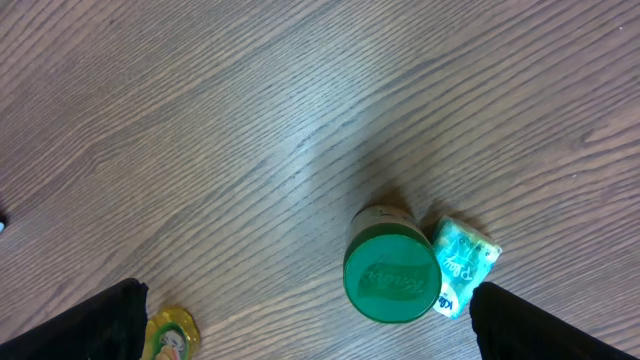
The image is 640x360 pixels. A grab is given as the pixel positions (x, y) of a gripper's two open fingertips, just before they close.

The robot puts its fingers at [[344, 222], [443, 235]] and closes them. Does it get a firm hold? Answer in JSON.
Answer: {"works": true}

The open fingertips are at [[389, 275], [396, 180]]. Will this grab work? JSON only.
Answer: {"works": false, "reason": "finger_hits_object"}

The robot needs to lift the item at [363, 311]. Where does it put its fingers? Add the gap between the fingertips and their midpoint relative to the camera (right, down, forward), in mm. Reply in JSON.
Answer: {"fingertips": [[331, 270], [446, 250]], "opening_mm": 87, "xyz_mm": [53, 62, 244]}

